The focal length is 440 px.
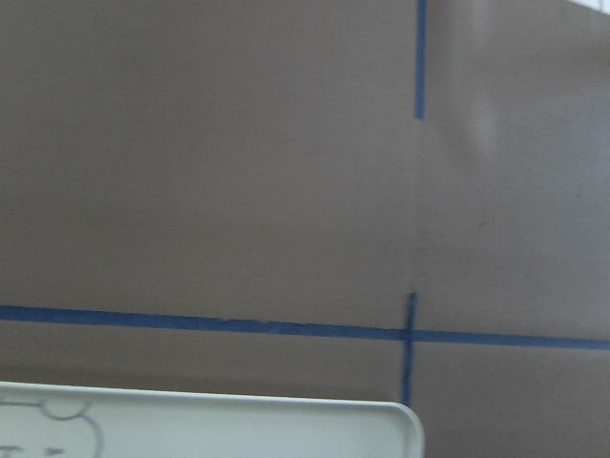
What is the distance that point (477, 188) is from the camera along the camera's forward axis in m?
0.430

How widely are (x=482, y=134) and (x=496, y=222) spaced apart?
0.090 metres

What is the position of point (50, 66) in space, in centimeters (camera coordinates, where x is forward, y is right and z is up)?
(34.7, -20.0, 13.0)

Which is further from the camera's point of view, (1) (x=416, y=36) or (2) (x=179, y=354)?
(1) (x=416, y=36)

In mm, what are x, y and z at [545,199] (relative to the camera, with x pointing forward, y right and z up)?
(449, 243, 32)

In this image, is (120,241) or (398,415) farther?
(398,415)

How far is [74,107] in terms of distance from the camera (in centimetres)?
34.6

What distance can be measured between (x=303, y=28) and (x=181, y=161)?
0.172 meters

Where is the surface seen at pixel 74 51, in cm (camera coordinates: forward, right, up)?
(35.4, -18.5, 14.5)

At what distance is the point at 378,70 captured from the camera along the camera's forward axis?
424 millimetres

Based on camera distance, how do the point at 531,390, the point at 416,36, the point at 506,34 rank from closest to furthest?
the point at 531,390 → the point at 416,36 → the point at 506,34

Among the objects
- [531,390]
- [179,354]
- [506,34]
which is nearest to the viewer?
[179,354]

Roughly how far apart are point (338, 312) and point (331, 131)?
161 millimetres

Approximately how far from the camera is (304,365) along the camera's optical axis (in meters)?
0.357

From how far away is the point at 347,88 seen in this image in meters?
0.412

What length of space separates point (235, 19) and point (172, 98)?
97 mm

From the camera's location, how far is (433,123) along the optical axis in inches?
16.90

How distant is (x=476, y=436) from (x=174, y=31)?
0.435m

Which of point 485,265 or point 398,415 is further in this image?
point 485,265

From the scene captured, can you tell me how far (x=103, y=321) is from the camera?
32.6 centimetres

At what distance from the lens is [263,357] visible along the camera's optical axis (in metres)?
0.350

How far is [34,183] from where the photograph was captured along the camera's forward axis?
0.330 metres

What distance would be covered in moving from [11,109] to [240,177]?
179 millimetres
